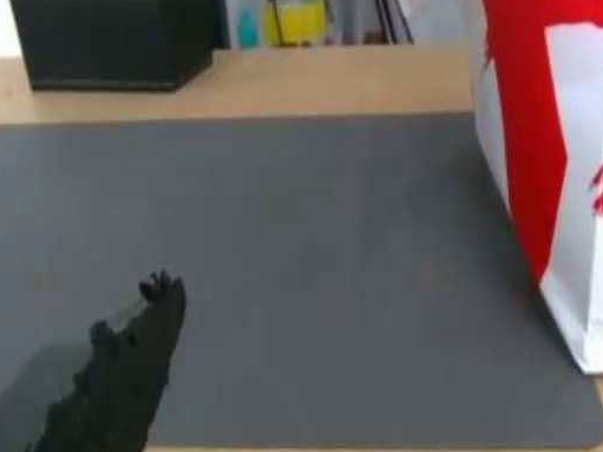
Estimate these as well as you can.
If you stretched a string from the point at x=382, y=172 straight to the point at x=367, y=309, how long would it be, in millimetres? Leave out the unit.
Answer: 165
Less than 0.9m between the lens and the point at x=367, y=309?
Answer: yes
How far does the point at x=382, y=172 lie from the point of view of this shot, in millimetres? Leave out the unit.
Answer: 509
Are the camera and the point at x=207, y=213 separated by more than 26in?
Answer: no
